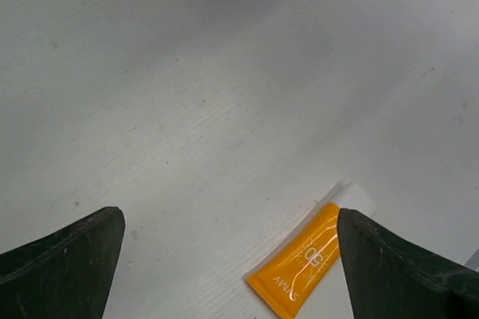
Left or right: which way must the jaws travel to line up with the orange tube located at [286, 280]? Right.
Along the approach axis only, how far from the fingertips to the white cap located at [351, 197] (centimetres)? 11 cm or so.
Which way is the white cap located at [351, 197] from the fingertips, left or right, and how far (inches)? 4 in right.
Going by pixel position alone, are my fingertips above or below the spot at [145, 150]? The fingertips appear below the spot at [145, 150] in the photo.
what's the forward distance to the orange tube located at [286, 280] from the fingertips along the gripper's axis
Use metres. About 0.04 m, forward only.
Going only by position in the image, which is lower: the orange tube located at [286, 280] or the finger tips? The orange tube located at [286, 280] is lower in the image.
